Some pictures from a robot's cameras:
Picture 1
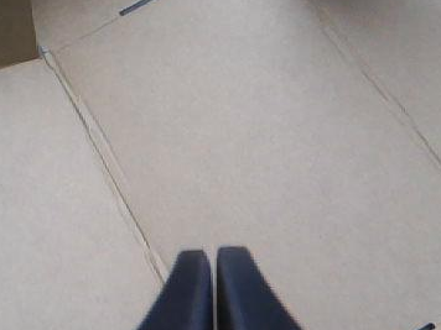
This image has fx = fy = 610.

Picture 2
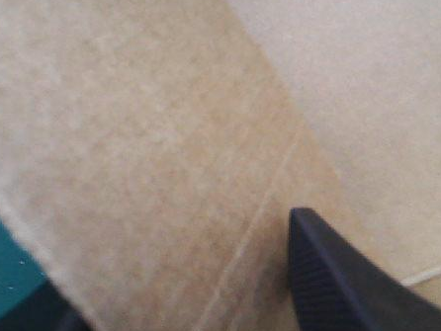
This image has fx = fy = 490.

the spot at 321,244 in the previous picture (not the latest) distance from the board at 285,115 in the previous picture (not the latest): 94 millimetres
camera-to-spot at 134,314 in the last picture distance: 83 millimetres
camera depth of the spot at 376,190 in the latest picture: 206 millimetres
